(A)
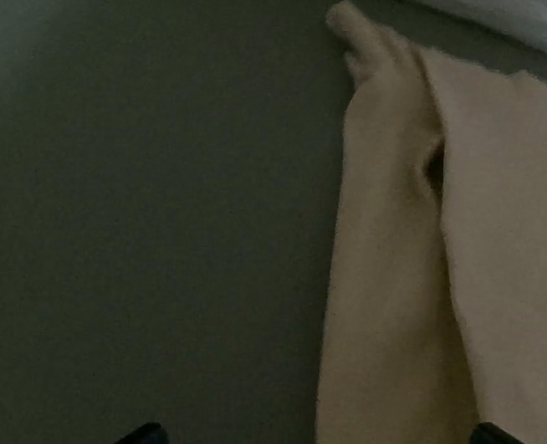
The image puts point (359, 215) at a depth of 271 mm.
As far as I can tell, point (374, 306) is 239 mm from the camera.
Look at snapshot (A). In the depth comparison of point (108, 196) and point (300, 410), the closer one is point (300, 410).
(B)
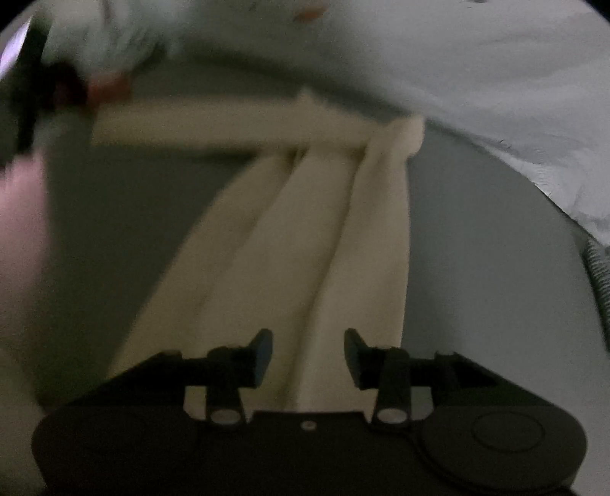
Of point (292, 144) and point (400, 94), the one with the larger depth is point (400, 94).
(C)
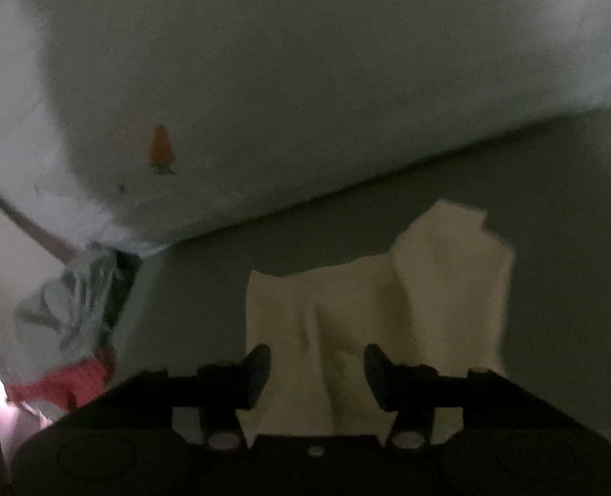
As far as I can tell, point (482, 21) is 166 mm from the camera.
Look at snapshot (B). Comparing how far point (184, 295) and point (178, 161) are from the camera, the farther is point (178, 161).
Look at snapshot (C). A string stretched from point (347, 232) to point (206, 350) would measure 196 mm.
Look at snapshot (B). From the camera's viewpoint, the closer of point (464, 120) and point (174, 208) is point (174, 208).
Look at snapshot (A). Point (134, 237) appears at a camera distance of 253 mm.
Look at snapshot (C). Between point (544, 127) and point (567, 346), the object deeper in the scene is point (544, 127).
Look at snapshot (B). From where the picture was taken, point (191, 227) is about 259 mm away.
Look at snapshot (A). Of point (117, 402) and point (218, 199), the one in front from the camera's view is point (117, 402).
